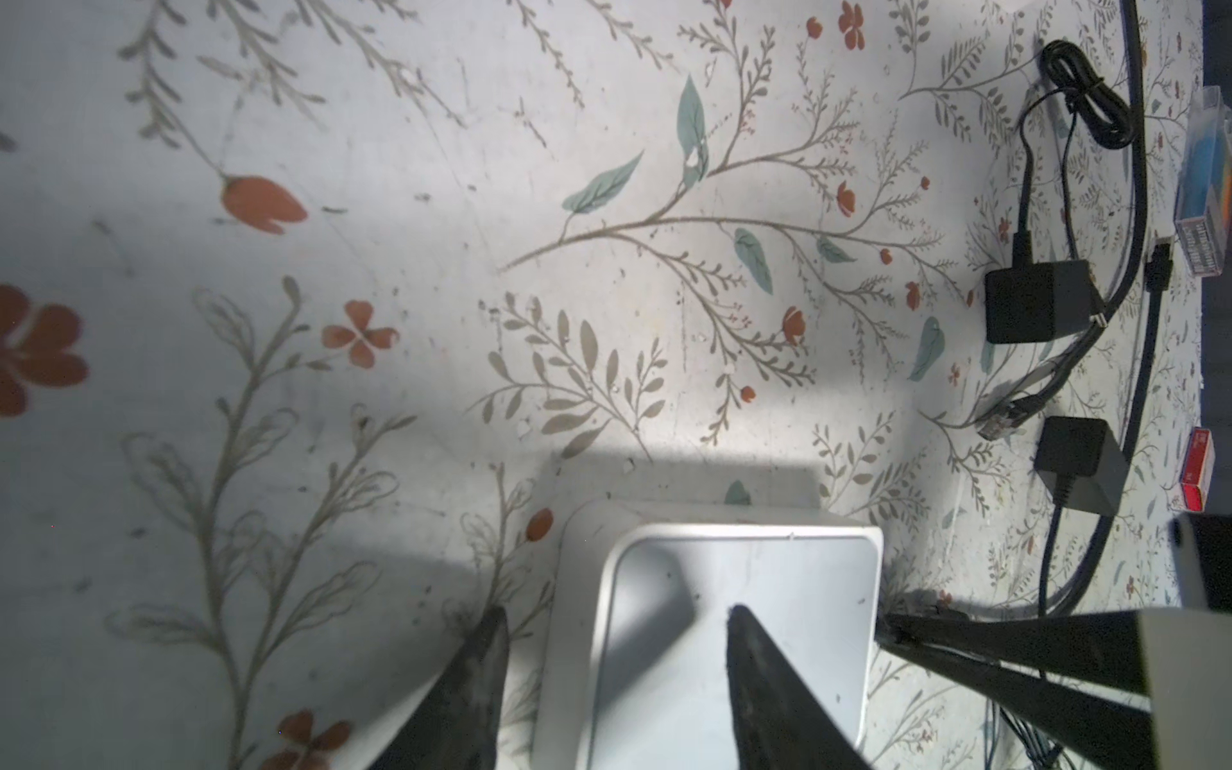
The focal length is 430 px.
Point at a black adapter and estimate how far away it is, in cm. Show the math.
Pixel: (1080, 461)
Edges: (1072, 508), (1091, 418)
Span in the image = sqrt((1091 - 1072)^2 + (508 - 418)^2) = 92 px
Actual span: about 5.3 cm
Distance = focal length * actual span / span in the image = 430 * 5.3 / 92 = 24.8 cm
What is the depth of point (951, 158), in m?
0.199
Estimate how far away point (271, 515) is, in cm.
8.0
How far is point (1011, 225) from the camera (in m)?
0.233
